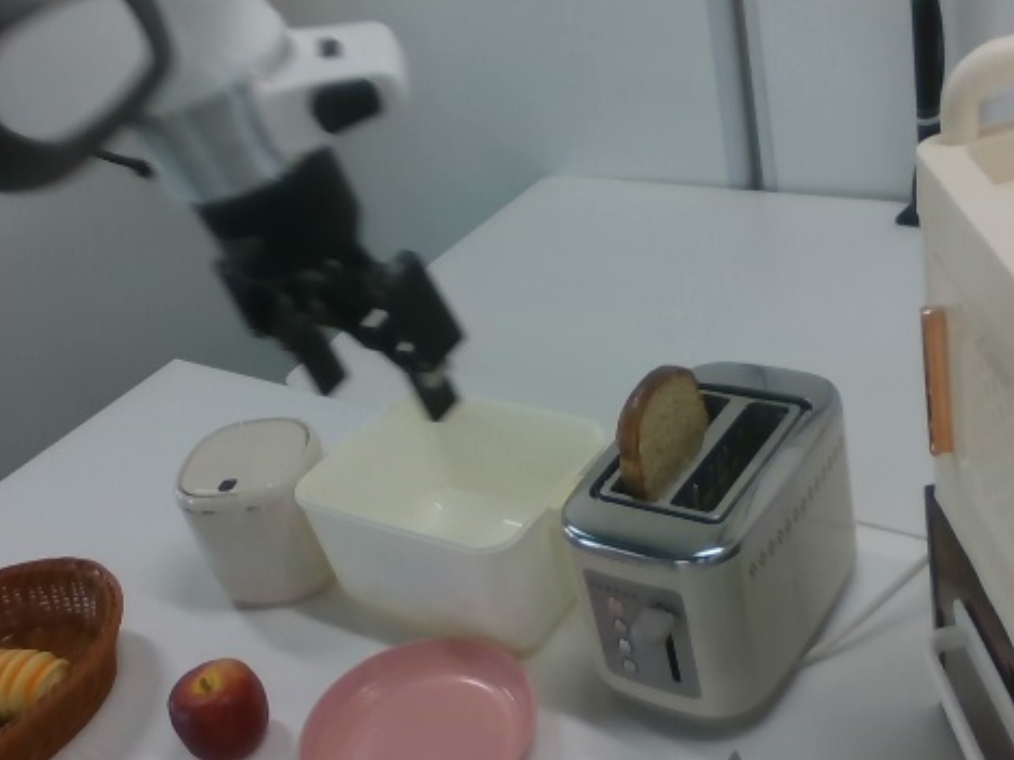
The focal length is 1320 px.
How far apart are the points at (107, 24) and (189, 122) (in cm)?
7.1
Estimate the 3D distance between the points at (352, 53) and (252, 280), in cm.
12.5
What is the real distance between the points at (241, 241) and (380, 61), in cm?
11.1
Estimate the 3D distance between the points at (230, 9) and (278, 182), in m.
0.087
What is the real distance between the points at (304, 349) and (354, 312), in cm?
8.3
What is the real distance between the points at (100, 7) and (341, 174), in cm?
16.2
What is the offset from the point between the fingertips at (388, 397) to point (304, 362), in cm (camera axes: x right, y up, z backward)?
-4.9, 2.0, -0.5
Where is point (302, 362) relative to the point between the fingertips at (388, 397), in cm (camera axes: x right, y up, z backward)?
-5.1, 2.0, -0.6
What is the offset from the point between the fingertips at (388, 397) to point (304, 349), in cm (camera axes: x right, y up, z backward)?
-4.9, 2.7, -0.3
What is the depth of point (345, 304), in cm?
68.0
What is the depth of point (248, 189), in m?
0.630
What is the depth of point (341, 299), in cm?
67.8
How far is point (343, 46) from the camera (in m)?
0.620
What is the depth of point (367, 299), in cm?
67.5
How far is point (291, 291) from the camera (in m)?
0.696
